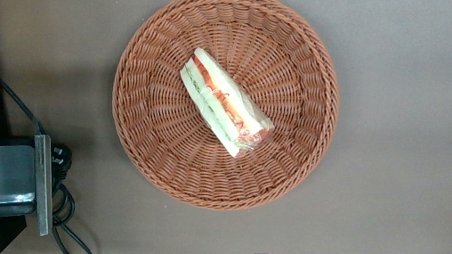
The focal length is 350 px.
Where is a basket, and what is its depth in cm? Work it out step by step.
Location: (300, 50)
Opposite edges: (112, 99), (338, 99)
Apparent size = 338 - 112 = 226 px
Physical size ≈ 29.0 cm
Distance from the camera = focal length * physical size / apparent size = 350 * 29.0 / 226 = 44.9 cm
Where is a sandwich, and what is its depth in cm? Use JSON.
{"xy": [224, 103], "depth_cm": 40.1}
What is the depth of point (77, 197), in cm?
56.4
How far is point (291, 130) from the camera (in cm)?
49.2
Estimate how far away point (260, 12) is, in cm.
41.8
